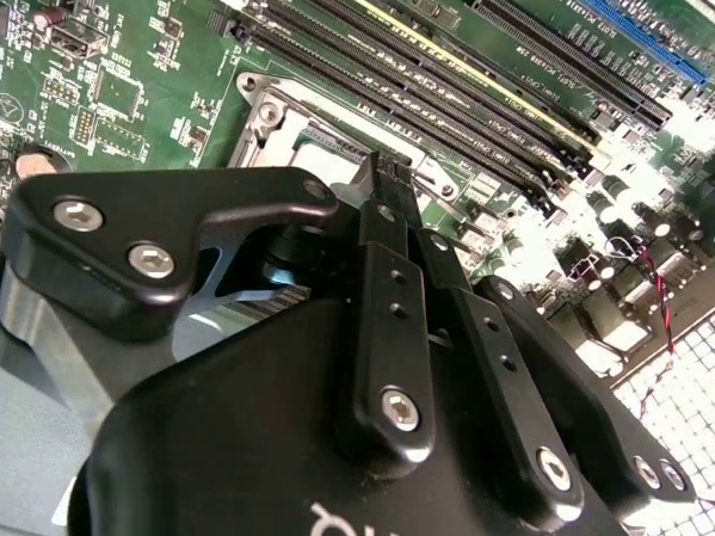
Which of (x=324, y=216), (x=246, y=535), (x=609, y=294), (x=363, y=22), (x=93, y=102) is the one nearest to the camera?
(x=246, y=535)

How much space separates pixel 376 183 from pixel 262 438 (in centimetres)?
10.2

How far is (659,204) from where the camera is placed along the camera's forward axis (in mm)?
216

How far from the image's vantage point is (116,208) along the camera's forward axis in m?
0.079

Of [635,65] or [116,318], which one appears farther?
[635,65]

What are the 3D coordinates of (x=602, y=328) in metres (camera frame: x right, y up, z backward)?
(0.118, -0.029, -0.229)

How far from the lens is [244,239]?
103 mm

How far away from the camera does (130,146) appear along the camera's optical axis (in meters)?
0.202

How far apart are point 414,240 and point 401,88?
0.266ft

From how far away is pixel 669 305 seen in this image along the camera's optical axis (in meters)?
0.224

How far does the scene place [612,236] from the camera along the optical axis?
223 mm

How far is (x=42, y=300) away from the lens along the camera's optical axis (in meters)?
0.072

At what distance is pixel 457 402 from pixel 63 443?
0.158 metres

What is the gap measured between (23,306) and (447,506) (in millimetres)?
73

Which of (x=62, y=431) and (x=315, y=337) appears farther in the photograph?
(x=62, y=431)

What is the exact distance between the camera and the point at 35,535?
14.8 centimetres

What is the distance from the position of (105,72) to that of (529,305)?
0.180 m

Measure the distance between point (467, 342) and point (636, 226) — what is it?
0.170m

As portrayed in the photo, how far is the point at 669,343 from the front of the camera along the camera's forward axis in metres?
0.196

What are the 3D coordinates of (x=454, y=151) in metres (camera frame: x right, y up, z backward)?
(0.040, 0.049, -0.198)

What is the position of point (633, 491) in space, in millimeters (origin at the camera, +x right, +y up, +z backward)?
(50, -40, -86)

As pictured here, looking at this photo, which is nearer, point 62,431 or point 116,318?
point 116,318

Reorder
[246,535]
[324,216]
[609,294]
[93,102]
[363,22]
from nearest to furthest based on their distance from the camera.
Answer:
[246,535] → [324,216] → [363,22] → [93,102] → [609,294]
